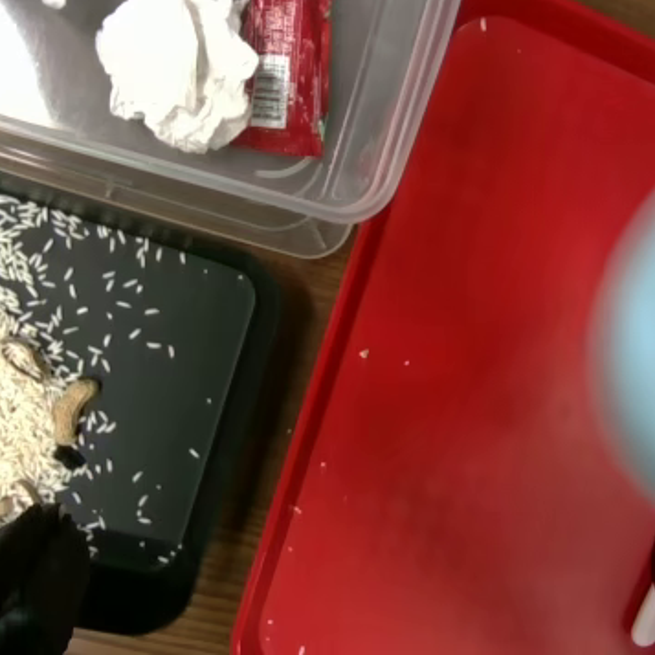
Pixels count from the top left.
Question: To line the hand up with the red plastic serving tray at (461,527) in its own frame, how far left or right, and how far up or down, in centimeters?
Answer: Move the gripper 5.3 centimeters right and 18.3 centimeters down.

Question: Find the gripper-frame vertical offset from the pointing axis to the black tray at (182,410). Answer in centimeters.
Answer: In the gripper frame, the vertical correction needed to align with the black tray at (182,410) is 9.9 centimeters down.

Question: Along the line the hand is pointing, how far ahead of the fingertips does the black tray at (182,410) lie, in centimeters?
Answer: Looks like 18.2 centimeters.

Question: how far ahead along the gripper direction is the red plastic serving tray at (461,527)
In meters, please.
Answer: Close to 0.187 meters.

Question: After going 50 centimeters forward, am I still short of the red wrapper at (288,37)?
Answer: no

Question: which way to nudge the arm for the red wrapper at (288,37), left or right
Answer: Left!

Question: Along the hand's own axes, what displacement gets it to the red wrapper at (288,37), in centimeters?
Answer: The hand-frame displacement from the fingertips to the red wrapper at (288,37) is 3.7 centimeters left, 7.2 centimeters up and 23.6 centimeters forward.

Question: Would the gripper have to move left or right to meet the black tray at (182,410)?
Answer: Left, no doubt.

